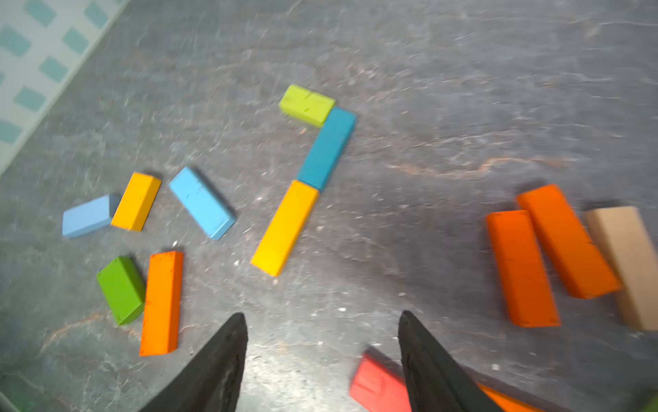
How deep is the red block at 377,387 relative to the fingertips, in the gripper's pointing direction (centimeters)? For the fingertips to be even with the red block at 377,387, the arm must advance 4.2 centimeters.
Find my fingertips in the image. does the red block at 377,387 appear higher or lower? In the image, the red block at 377,387 appears lower than the fingertips.
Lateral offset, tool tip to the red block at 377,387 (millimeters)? The side offset from the fingertips to the red block at 377,387 works out to 44 millimeters right.
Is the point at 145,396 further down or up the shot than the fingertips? The point at 145,396 is further down in the shot.
